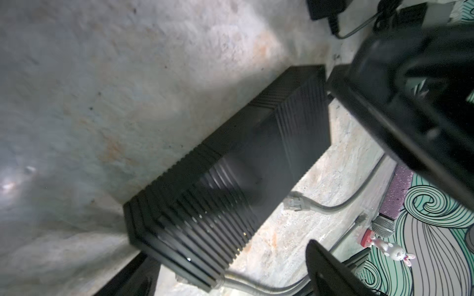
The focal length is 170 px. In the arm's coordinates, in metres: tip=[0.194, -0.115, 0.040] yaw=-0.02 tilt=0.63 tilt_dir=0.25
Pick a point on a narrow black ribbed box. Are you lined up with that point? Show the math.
Narrow black ribbed box: at (195, 216)
Where the gripper would land if lowered straight down: (227, 242)
Offset right in the image ~ -0.018 m
Offset up in the image ~ 0.025 m
Image right, in the arm's axes = (cos(yaw), sin(yaw)) = (cos(-0.02), sin(-0.02)) = (1.000, -0.020)
Image up, in the arm's axes = (-sin(yaw), cos(yaw)) = (0.020, 1.000)
Move = offset right * image right + offset up * image up = -0.018 * (1.000, -0.020) + 0.025 * (0.020, 1.000) = (-0.017, 0.025) m
Goal = tip + move = (0.194, -0.115) + (-0.017, 0.025) = (0.177, -0.090) m
Length of the move = sqrt((-0.017)**2 + 0.025**2) = 0.030 m
Lined up (within 0.02 m)? 0.030 >= 0.02, so no
